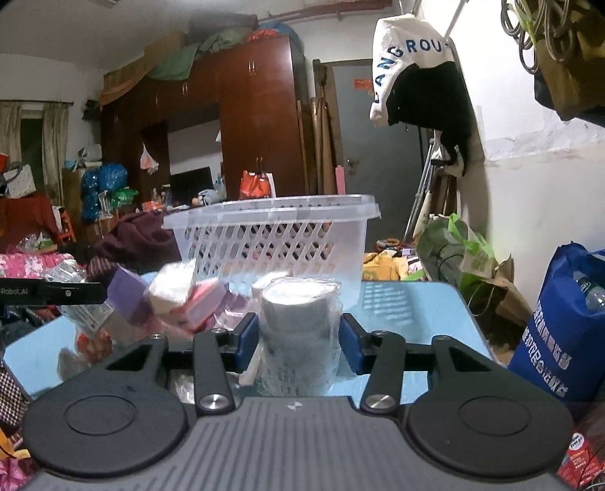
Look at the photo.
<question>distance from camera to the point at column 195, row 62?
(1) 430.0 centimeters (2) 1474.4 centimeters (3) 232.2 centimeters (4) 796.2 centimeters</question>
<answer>(3)</answer>
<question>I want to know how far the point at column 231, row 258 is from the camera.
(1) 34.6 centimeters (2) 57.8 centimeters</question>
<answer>(1)</answer>
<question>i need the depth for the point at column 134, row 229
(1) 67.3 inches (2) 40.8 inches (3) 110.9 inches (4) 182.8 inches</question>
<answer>(2)</answer>
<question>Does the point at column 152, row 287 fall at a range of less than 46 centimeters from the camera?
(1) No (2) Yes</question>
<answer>(2)</answer>
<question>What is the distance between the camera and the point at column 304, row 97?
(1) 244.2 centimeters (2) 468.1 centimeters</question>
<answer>(1)</answer>
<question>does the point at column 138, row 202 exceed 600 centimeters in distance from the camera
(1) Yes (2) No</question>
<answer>(2)</answer>
